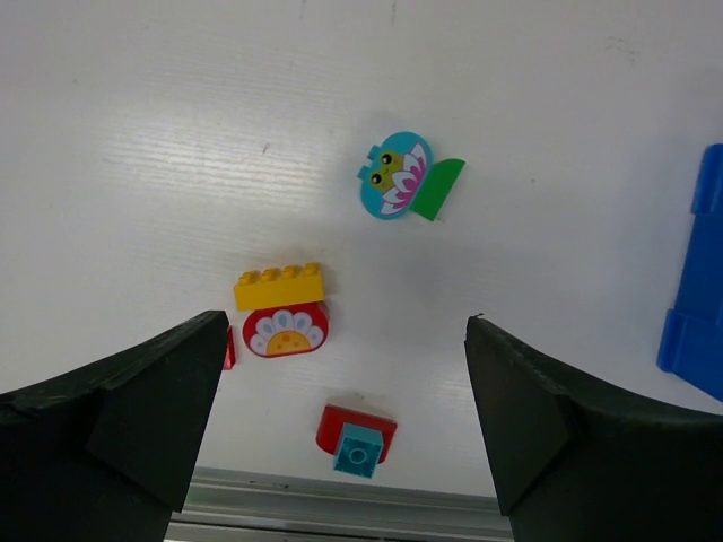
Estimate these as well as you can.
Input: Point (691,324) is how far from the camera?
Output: 34.3 cm.
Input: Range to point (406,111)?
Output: 33.0 cm.
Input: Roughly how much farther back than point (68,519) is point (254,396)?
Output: 29.5 cm.
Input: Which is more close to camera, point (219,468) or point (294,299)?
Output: Point (294,299).
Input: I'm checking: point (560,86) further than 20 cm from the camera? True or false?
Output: True.
